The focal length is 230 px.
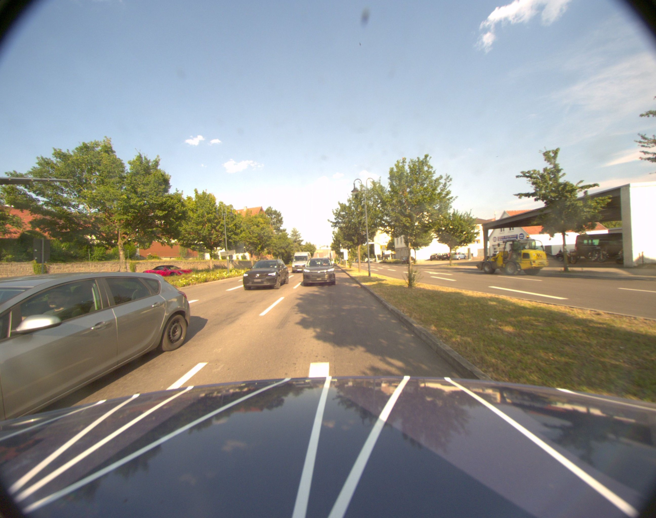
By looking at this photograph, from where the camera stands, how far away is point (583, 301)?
727cm

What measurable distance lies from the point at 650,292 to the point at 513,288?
156 inches

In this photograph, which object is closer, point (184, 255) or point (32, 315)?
point (32, 315)

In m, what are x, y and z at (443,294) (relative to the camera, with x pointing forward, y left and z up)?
(8.71, -4.30, -1.23)

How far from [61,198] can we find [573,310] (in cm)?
2080

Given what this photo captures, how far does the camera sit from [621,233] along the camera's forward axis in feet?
48.0

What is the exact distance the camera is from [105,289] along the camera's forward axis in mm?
3174

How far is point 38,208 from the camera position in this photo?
1107 centimetres

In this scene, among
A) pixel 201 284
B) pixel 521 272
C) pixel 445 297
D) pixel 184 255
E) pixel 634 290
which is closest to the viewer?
pixel 445 297

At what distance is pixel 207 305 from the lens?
8.91m

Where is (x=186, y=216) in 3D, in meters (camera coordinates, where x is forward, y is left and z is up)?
(14.57, 9.04, 2.83)

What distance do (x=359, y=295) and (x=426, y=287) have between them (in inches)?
137

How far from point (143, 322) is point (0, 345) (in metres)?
1.43

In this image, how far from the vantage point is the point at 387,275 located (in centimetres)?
1990

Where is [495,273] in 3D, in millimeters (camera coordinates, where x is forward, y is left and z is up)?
(15791, -11425, -819)

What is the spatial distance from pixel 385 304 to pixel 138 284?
6279mm

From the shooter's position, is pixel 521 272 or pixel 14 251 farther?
pixel 14 251

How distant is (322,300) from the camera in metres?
9.21

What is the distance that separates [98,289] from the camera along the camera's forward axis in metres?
3.09

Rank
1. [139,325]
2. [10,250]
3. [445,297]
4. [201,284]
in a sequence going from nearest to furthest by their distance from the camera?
[139,325]
[445,297]
[201,284]
[10,250]

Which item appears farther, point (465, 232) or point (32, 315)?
point (465, 232)

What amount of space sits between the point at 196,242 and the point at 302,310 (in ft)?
65.4

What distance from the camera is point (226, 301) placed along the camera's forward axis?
9.69 metres
